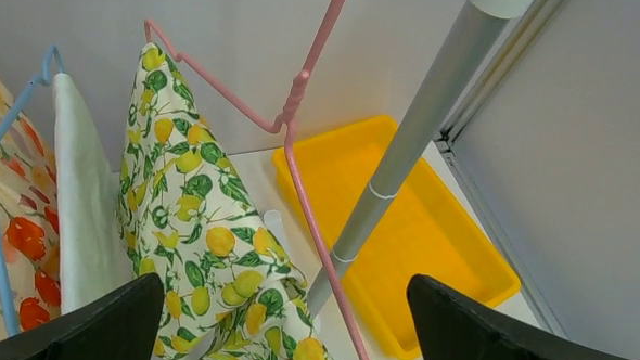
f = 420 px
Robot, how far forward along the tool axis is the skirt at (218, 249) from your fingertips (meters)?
0.082 m from the fingertips.
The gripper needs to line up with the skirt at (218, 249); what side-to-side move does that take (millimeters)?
46 mm left, more or less.
